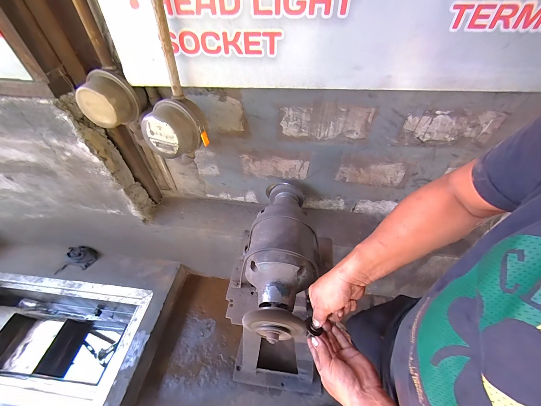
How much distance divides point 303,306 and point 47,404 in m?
1.204

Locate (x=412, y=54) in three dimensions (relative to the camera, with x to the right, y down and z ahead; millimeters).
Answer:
(377, -394, 622)

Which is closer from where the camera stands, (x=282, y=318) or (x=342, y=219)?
(x=282, y=318)

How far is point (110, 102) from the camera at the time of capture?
72.2 cm

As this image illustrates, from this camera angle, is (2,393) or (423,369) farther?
(2,393)

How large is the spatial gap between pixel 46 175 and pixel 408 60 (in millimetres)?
1395

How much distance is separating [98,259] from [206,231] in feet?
2.707

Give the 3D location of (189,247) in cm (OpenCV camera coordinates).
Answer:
(-44.6, 24.4, 128.4)

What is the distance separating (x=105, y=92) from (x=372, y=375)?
0.998m

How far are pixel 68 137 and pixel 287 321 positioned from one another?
944 mm

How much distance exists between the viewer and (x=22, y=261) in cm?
143.2

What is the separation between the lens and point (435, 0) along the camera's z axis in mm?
535

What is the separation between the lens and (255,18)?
2.001 feet

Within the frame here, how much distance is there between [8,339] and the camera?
128.8 centimetres

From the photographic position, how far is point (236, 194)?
46.81 inches

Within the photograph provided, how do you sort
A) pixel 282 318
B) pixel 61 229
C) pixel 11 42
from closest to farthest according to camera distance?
1. pixel 282 318
2. pixel 11 42
3. pixel 61 229

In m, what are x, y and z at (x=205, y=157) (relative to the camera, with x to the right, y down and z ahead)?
(-0.287, -0.202, 1.041)

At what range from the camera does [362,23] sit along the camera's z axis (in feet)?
1.960

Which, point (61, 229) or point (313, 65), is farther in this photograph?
point (61, 229)

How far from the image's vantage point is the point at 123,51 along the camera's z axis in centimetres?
69.6

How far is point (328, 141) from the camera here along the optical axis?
0.906m

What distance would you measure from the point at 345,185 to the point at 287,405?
1.046m

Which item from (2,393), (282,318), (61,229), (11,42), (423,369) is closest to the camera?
(423,369)
